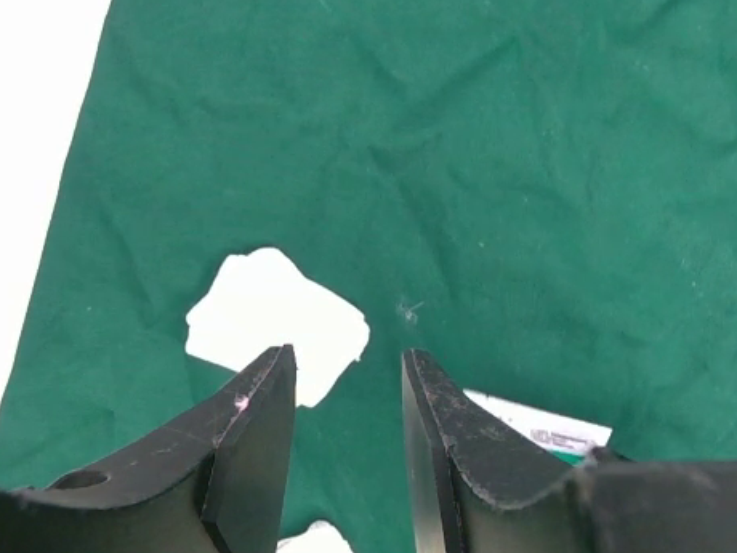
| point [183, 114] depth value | 0.257 meters |
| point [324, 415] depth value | 0.294 meters |
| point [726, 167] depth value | 0.310 meters |
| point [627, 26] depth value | 0.287 meters |
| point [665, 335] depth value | 0.322 meters |
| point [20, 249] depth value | 0.255 meters |
